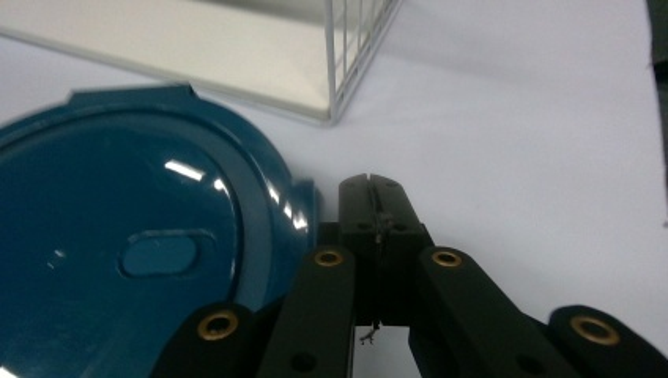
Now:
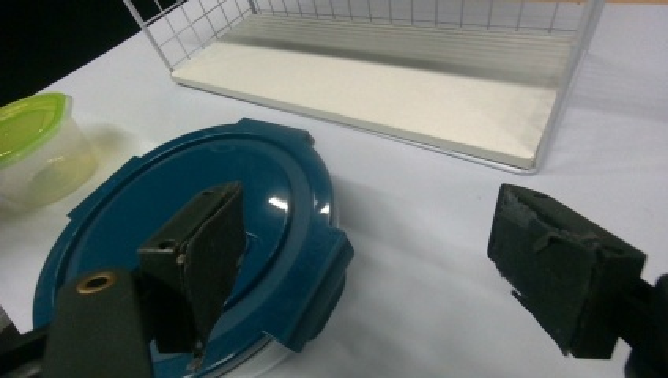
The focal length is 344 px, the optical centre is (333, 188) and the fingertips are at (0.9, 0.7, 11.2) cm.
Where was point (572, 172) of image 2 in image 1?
[369, 123]
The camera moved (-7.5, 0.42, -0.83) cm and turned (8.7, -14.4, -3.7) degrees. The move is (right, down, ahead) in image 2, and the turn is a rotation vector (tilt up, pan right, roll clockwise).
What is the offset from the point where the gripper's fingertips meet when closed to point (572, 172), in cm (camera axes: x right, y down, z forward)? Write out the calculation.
Match in image 1: (369, 123)
Lens distortion: small
With the camera's turn undone = (369, 123) rotated by (-8.7, 14.4, 3.7) degrees = (462, 179)
Disparity in x = 462 - 572 = -110 px
Pixels from centre = 462 - 333 = 129 px
Depth = (focal length * move right - pixels from centre * move ahead) / disparity = (344 * (-7.5) - 129 * (-0.83)) / (-110) = (-2580 - (-107.07)) / (-110) = -2472.93 / (-110) = 22.5 cm
Right of the camera ~ 15.8 cm
Down from the camera ~ -1.1 cm
From the fingertips = (right, down, depth) - fingertips = (15.8, -1.1, 22.5) - (0.9, 0.7, 11.2) = (14.9, -1.8, 11.3) cm
Between the fingers? no
